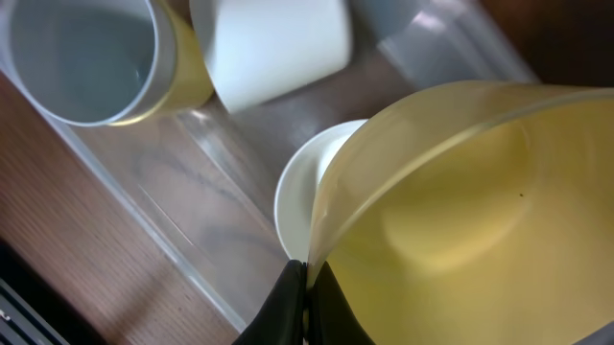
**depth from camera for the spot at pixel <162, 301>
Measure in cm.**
28.7

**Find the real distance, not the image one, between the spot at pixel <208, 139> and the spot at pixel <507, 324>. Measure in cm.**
22.7

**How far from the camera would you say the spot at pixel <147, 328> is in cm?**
29.4

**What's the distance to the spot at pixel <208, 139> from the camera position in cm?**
25.7

